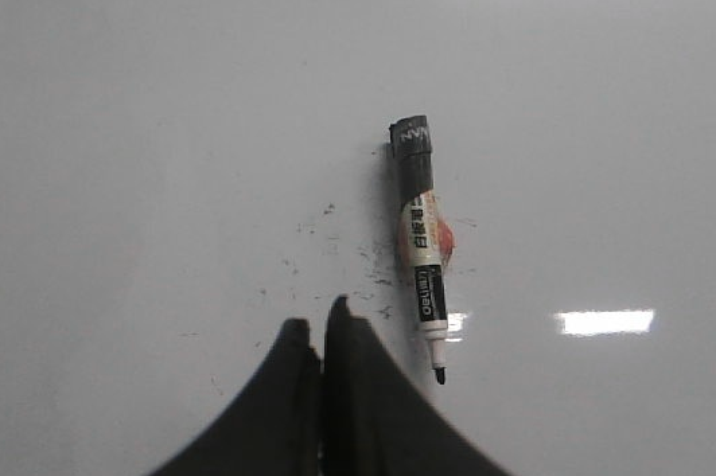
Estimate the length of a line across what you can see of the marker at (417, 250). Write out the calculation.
Physical size ≈ 2.1 cm
Edge pixels: (401, 252), (440, 249)
Size in pixels = √((440 − 401)² + (252 − 249)²) = 39 px
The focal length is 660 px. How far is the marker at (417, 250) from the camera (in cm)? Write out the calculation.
Depth = focal length × physical size / size in pixels = 660 × 2.1 / 39 = 35.5 cm
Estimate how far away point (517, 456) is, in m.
0.334
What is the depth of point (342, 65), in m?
0.387
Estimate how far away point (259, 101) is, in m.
0.384
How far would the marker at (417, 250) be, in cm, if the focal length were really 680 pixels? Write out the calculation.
Depth = focal length × physical size / size in pixels = 680 × 2.1 / 39 = 36.6 cm
